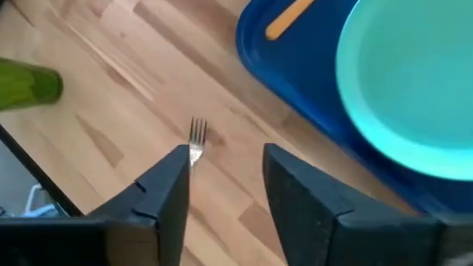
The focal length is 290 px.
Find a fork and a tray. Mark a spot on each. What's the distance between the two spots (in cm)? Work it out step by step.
Fork: at (197, 137), depth: about 43.3 cm
Tray: at (289, 62), depth: about 38.9 cm
Difference in the image plane: about 16.0 cm
Depth difference = 43.3 - 38.9 = 4.4 cm
Total distance = sqrt(difference in the image plane^2 + depth difference^2) = sqrt(16.0^2 + 4.4^2) = 16.6 cm
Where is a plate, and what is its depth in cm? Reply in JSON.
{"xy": [410, 64], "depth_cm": 34.7}
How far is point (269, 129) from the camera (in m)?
0.404
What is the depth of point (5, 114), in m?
0.538
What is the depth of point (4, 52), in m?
0.533
